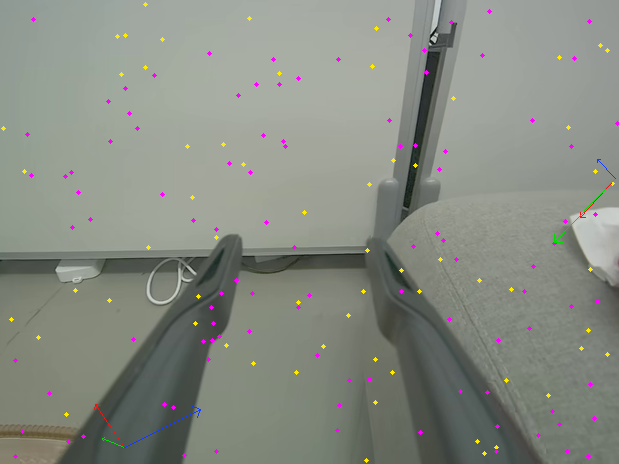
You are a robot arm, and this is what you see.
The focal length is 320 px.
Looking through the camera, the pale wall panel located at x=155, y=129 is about 55.1 cm away.
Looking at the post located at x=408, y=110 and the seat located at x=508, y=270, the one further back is the post.
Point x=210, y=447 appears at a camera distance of 43.9 cm.
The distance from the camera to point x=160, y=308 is 65.6 cm.
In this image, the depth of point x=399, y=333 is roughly 8.0 cm.
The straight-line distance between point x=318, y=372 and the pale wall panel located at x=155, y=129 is 51.2 cm.
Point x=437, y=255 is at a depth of 26.5 cm.
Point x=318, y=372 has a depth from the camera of 53.7 cm.
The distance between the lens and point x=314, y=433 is 45.6 cm.
